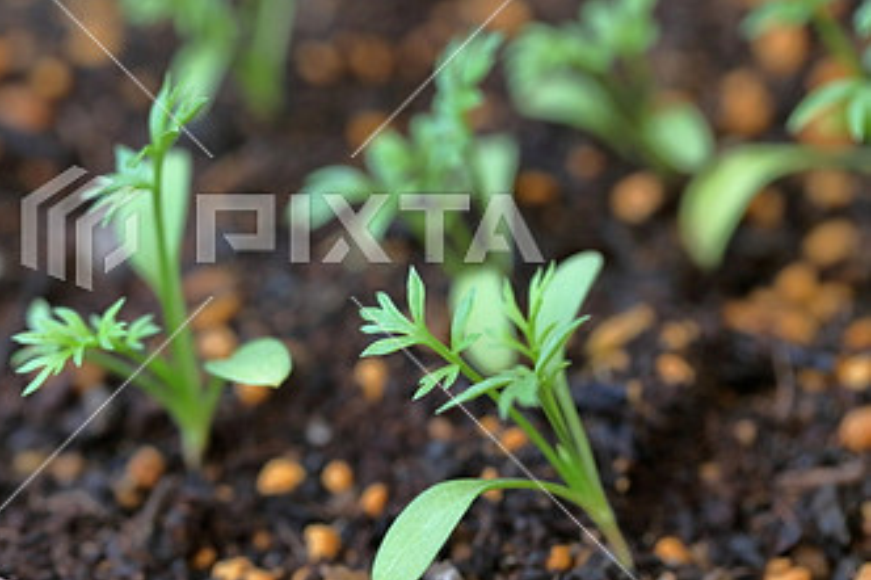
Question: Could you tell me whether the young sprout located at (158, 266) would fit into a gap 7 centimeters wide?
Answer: Yep

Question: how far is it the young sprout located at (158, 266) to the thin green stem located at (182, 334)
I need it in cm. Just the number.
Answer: 1.0

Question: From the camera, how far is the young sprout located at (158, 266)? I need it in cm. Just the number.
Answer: 29.8

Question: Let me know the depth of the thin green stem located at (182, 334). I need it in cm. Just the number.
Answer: 30.4

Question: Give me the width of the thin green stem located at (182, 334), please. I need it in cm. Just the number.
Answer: 0.2

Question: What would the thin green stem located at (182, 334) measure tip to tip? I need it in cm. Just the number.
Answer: 3.6

